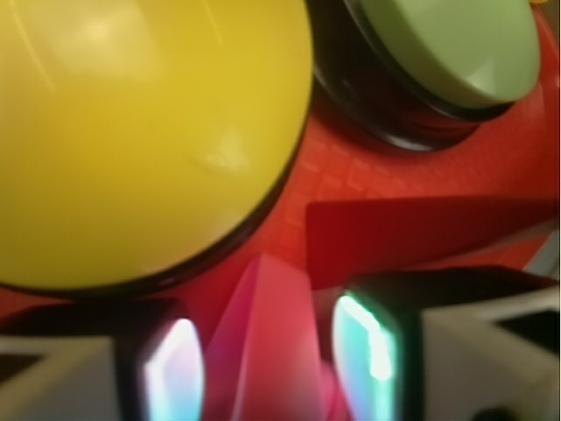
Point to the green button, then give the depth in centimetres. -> column 447, row 43, 5.7 cm
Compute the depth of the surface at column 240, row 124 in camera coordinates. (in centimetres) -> about 4.8 cm
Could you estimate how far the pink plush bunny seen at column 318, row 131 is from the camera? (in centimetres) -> not in the image
